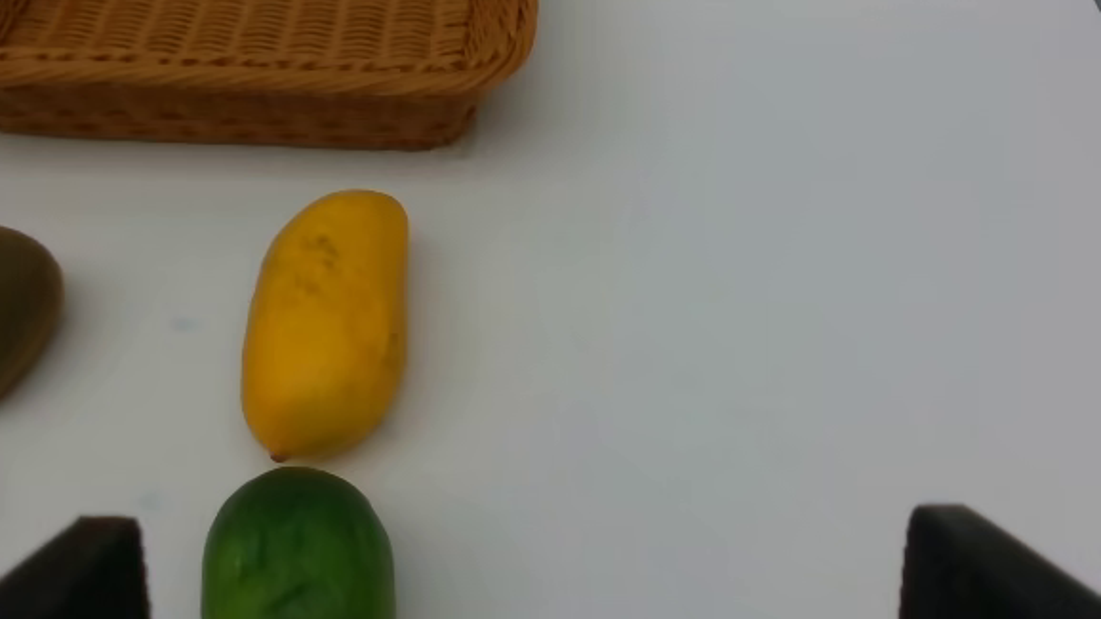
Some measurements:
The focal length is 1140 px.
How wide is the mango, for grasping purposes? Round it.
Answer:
2 inches
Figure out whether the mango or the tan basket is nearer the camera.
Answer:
the mango
